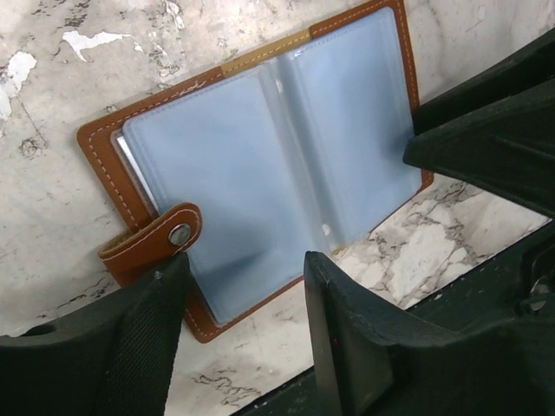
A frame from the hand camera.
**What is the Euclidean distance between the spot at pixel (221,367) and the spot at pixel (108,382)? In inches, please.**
About 4.7 inches, straight-line.

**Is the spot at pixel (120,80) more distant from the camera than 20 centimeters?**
nope

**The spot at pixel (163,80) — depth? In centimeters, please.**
Depth: 13.7 centimeters.

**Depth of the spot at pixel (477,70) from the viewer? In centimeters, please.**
Approximately 22.6 centimeters.

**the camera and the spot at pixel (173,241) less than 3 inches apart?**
nope

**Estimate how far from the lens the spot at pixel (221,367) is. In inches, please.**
About 6.9 inches.

